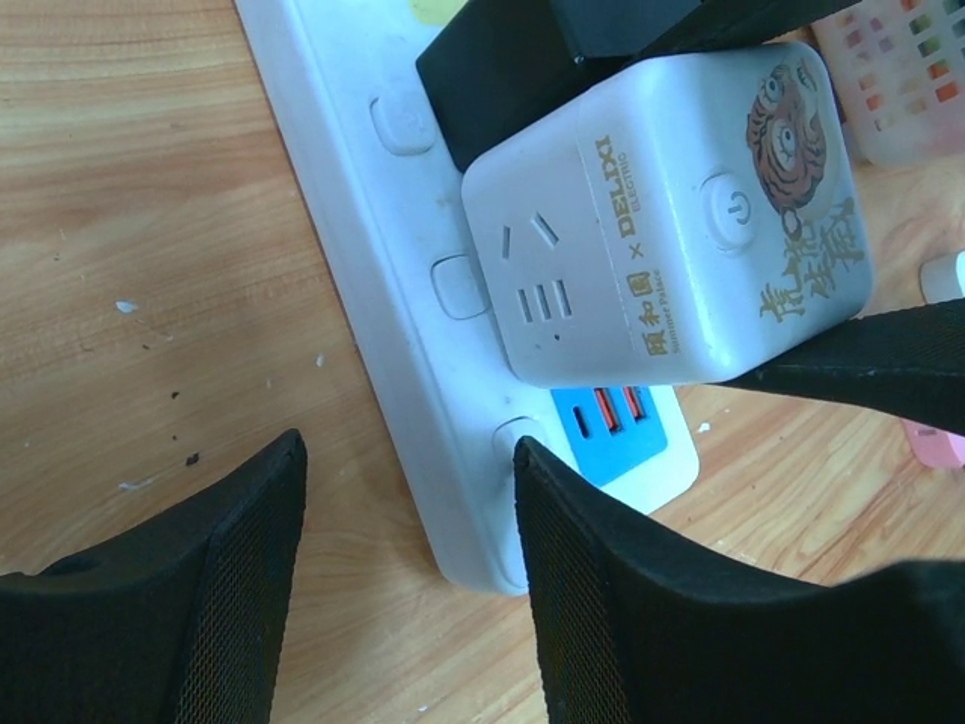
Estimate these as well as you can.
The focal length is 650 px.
Question: If the picture were rotated 90 degrees clockwise, would the power strip at <338, 49> appear above or below the black adapter at <519, 53>?
Answer: Above

Question: Suppose a pointer is wrongly resting on the power strip at <338, 49> instead of the black adapter at <519, 53>. To fix it, should it slide left or right in the picture?
Answer: Right

